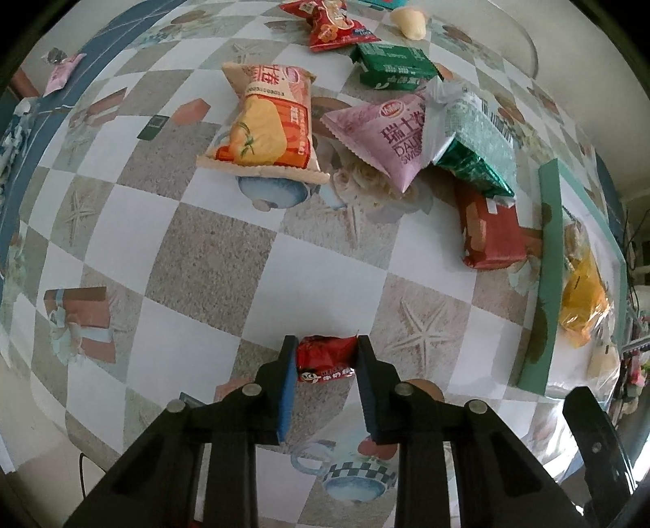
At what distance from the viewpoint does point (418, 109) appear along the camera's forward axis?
0.12 m

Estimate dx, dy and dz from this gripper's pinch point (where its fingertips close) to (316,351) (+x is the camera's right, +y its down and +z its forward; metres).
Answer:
(-0.003, -0.002, -0.021)

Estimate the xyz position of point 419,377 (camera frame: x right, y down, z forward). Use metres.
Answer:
(0.059, 0.060, 0.137)

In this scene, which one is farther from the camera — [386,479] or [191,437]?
[386,479]

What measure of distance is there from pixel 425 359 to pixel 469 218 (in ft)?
0.31

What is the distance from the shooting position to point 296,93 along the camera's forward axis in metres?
0.11

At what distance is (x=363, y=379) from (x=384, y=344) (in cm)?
4.8

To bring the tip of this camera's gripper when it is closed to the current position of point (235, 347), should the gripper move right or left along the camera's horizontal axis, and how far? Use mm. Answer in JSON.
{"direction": "left", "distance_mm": 48}

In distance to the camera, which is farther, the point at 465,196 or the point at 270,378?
the point at 465,196

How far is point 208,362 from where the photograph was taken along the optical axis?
122mm

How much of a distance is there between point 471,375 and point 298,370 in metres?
0.12

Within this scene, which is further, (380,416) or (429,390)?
(429,390)

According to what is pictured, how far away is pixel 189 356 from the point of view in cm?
12.1

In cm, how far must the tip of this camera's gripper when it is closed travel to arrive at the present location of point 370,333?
2.7

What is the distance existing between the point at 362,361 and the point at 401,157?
0.10 meters

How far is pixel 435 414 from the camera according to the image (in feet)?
0.20

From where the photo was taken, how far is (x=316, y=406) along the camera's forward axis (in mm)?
128

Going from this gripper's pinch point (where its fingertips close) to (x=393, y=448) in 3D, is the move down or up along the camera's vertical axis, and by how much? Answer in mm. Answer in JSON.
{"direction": "down", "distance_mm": 74}

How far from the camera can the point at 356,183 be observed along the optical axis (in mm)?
144

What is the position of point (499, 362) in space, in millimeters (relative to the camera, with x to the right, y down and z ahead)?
(133, 63, 147)

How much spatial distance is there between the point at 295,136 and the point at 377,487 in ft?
0.72

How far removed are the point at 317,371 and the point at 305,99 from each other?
0.14 m

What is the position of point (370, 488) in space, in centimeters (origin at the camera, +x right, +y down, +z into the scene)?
(3.2, 14.2, 12.3)

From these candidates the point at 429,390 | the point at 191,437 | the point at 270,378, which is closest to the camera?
the point at 191,437

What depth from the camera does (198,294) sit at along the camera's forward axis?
0.413ft

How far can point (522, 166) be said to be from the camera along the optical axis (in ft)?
0.56

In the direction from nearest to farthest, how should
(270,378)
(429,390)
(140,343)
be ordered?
(270,378)
(140,343)
(429,390)
